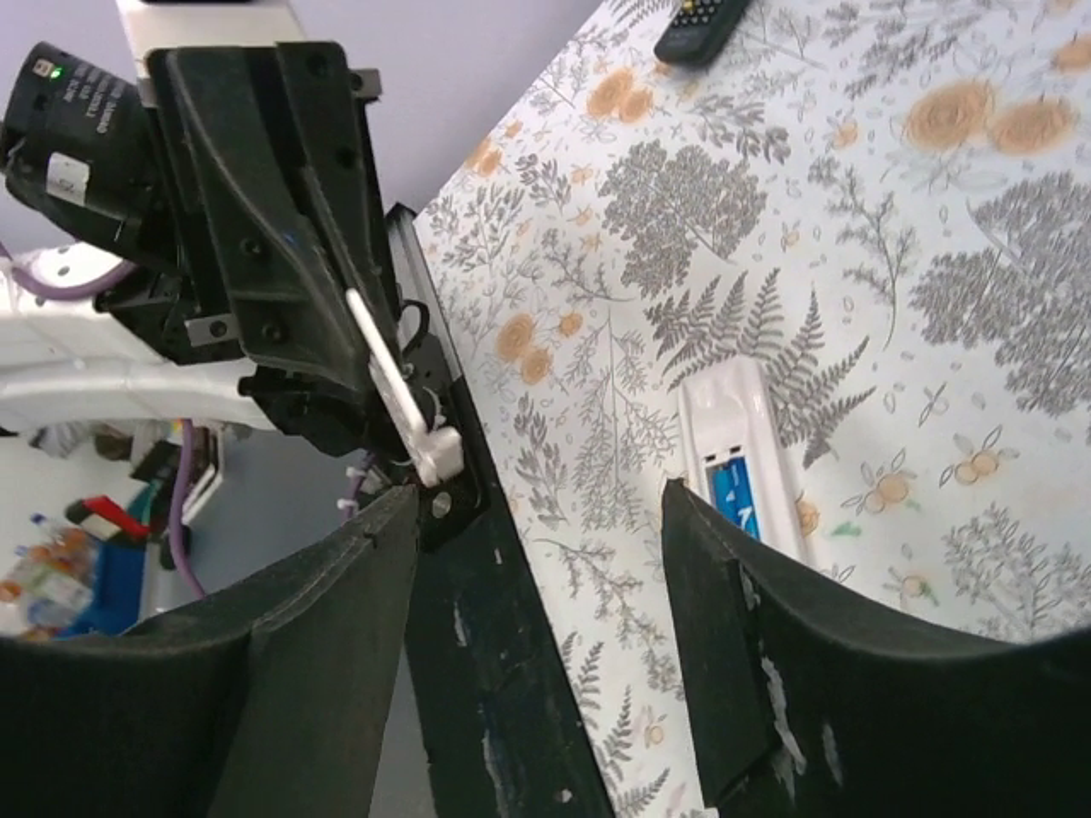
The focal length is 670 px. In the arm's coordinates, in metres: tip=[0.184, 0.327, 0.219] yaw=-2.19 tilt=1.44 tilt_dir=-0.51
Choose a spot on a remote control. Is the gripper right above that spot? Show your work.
Remote control: pixel (703, 24)
Spot straight below the gripper: (857, 645)
Gap right in the picture ≈ 0.004 m
Gap up in the picture ≈ 0.409 m
Picture right, in the arm's axes = (cos(yaw), sin(yaw)) = (cos(-2.19), sin(-2.19)) = (-0.580, -0.814)
Picture up, in the arm's axes = (-sin(yaw), cos(yaw)) = (0.814, -0.580)
Move = gap right · picture right + gap up · picture up = 0.004 · (-0.580, -0.814) + 0.409 · (0.814, -0.580) = (0.331, -0.240) m
Goal = tip + move = (0.184, 0.327) + (0.331, -0.240) = (0.515, 0.087) m
Length of the move = √(0.331² + (-0.240)²) = 0.409 m
Lined up (within 0.02 m)? 0.409 ≥ 0.02, so no
